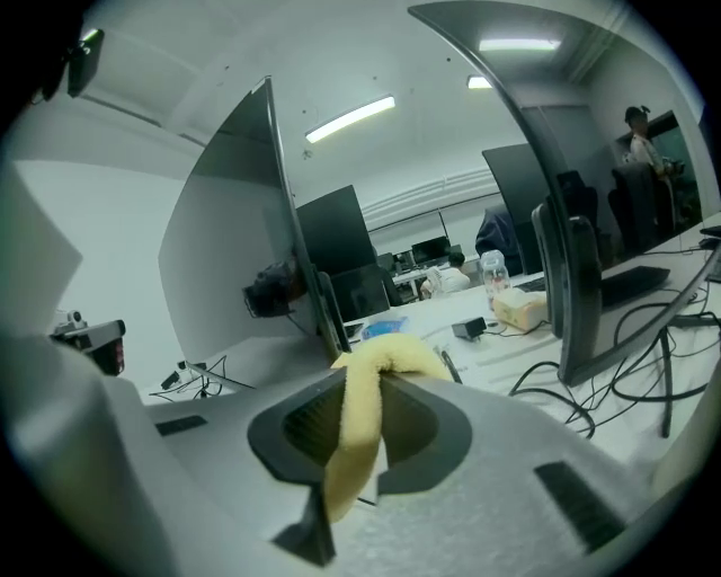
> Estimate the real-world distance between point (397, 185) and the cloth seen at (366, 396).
Approximately 11 ft.
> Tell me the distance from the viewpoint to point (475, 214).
That's 9 ft.
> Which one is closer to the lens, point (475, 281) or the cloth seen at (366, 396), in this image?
That would be the cloth seen at (366, 396).
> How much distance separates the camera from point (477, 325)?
Looks like 1 ft.
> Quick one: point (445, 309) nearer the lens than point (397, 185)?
Yes
